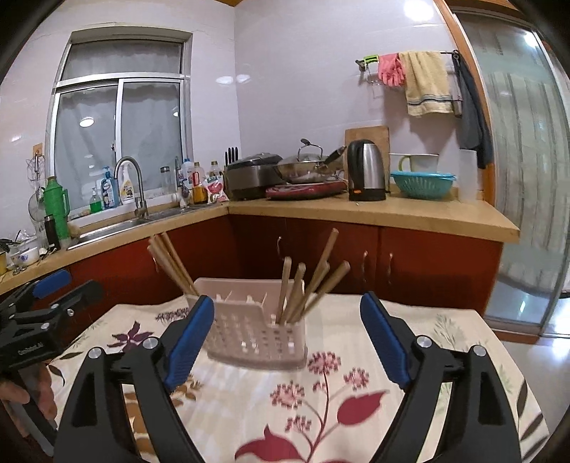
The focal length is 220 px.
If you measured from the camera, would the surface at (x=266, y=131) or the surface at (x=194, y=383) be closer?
The nearer one is the surface at (x=194, y=383).

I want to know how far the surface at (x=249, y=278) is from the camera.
109 centimetres, roughly.

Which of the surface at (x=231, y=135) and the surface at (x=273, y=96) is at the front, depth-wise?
Going with the surface at (x=273, y=96).

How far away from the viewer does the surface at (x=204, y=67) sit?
Approximately 126 centimetres.

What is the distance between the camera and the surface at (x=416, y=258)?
I'd say 53 centimetres.

